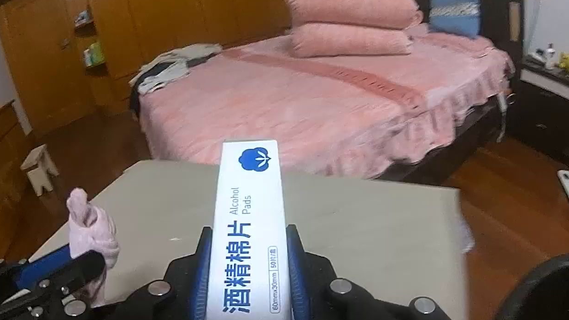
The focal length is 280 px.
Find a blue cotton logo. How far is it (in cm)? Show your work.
Pixel: (254, 160)
Edge pixels: (238, 159), (270, 159)
Size in the image = 270 − 238 = 32 px
Real size ≈ 1.6 cm
Depth = focal length × real size ÷ size in the image = 280 × 1.6 ÷ 32 = 14.0 cm
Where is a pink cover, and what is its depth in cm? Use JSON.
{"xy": [336, 6], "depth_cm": 112.0}
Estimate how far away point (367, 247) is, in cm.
28.9
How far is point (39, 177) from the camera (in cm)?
160.5
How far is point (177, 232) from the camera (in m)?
0.370
